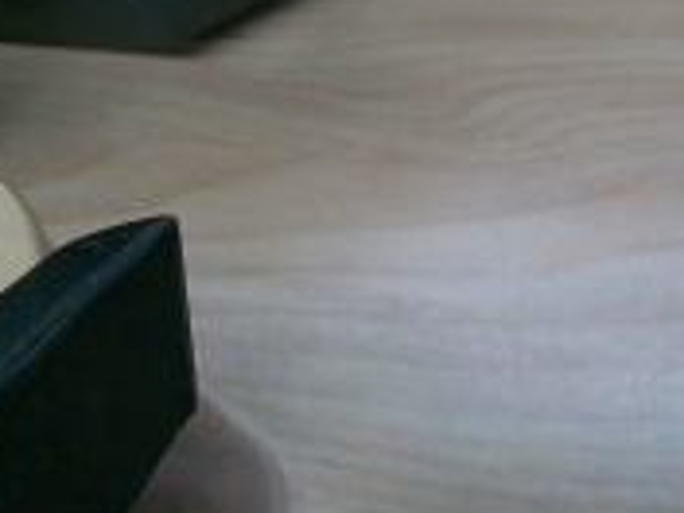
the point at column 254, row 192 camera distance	22.0 cm
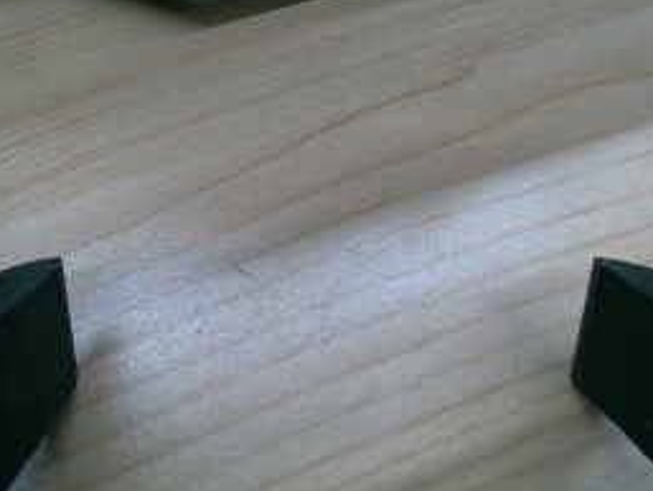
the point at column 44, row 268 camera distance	7.7 cm
